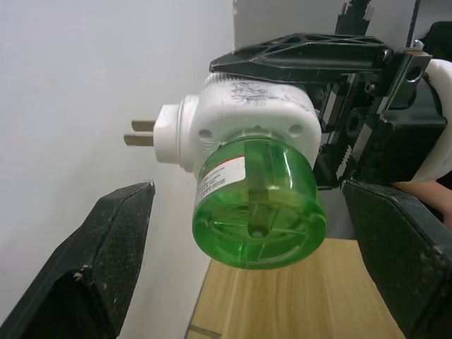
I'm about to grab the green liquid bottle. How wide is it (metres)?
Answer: 0.037
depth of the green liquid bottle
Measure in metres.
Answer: 0.081
